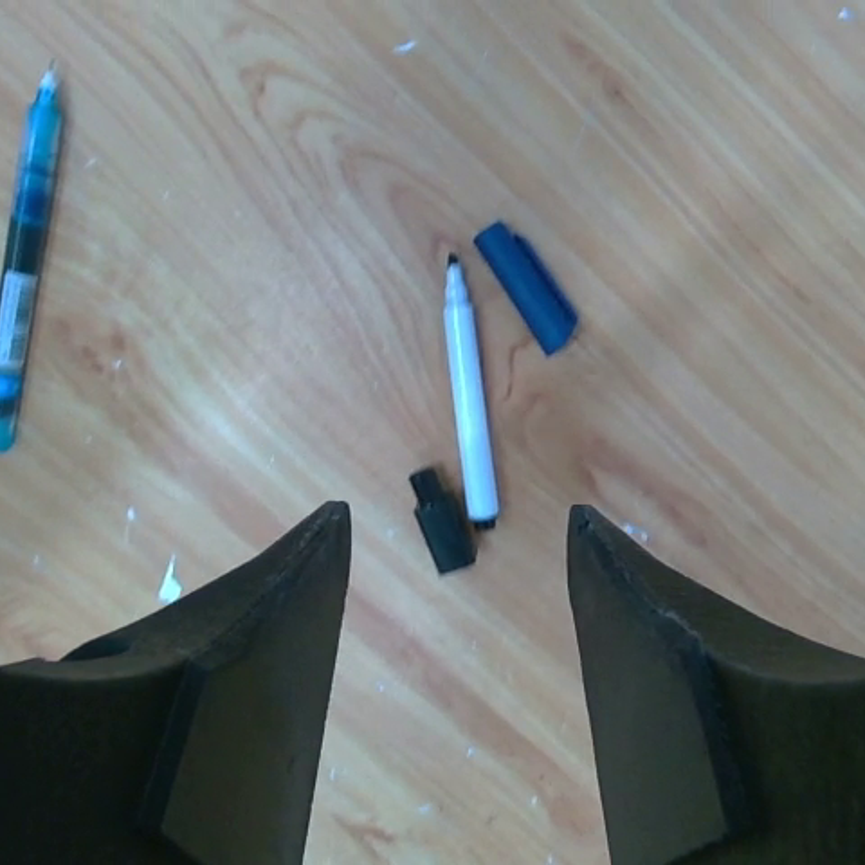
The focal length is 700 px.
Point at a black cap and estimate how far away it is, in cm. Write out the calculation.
Position in the image: (442, 523)
Edges: (422, 471), (460, 569)
Size in the image = √((460 − 422)² + (569 − 471)²) = 105 px
Real size ≈ 3.3 cm
Depth = focal length × real size ÷ size in the image = 700 × 3.3 ÷ 105 = 22.0 cm
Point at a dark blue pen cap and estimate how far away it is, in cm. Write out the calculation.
Position in the image: (527, 280)
Edges: (491, 225), (566, 341)
Size in the image = √((566 − 491)² + (341 − 225)²) = 138 px
Real size ≈ 4.1 cm
Depth = focal length × real size ÷ size in the image = 700 × 4.1 ÷ 138 = 20.8 cm
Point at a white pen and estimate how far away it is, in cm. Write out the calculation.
Position in the image: (482, 503)
Edges: (450, 255), (485, 528)
Size in the image = √((485 − 450)² + (528 − 255)²) = 275 px
Real size ≈ 8.5 cm
Depth = focal length × real size ÷ size in the image = 700 × 8.5 ÷ 275 = 21.6 cm
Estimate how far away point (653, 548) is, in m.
0.229
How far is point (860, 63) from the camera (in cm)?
19.9
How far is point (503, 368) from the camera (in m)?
0.221
